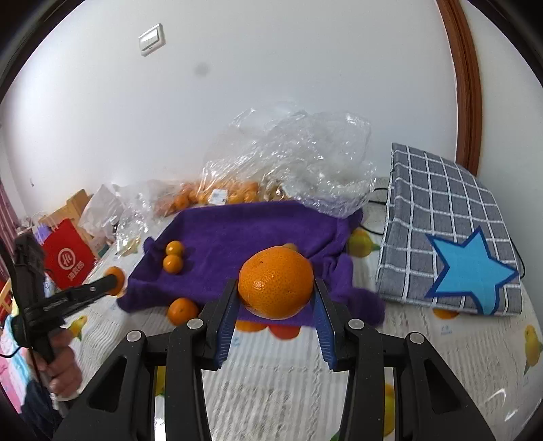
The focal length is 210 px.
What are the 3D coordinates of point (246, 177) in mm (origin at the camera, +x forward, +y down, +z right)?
(473, -126, -67)

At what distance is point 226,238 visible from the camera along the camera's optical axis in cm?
37.1

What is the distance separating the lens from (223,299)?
0.314 feet

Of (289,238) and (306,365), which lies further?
(289,238)

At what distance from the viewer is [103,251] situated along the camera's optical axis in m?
0.66

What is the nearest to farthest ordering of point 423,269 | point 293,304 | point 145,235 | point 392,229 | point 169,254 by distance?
point 293,304
point 423,269
point 392,229
point 169,254
point 145,235

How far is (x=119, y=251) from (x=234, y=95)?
18.70 inches

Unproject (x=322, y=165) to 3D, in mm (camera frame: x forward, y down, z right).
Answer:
(360, -120, 85)

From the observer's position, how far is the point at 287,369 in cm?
18.0

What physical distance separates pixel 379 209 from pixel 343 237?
0.462ft

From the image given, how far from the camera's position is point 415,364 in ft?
0.16

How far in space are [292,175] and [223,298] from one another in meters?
0.33

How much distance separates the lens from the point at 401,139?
420 millimetres

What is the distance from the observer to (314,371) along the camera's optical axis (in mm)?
171

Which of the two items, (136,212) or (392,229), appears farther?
(136,212)

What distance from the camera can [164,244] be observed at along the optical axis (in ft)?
1.18

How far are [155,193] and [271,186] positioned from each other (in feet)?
0.99

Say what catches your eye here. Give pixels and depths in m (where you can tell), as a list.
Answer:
- red carrier (69,261)
- fruit-print tablecloth (288,390): 0.160 m
- blue star (473,272)
